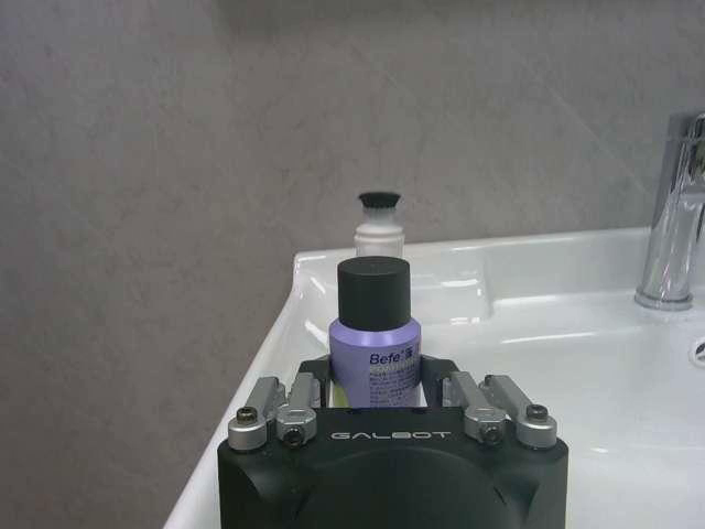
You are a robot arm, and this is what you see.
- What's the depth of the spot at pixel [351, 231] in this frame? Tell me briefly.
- Close to 499 millimeters.
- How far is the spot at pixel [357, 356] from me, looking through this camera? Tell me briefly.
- Roughly 197 millimeters.
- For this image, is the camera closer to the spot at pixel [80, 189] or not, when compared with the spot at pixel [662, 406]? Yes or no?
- no
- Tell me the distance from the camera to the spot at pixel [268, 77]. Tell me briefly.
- 457 millimeters.
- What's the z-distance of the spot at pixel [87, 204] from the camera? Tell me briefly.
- Close to 499 millimeters.
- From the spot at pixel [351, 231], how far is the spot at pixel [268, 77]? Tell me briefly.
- Straight line: 188 millimeters.
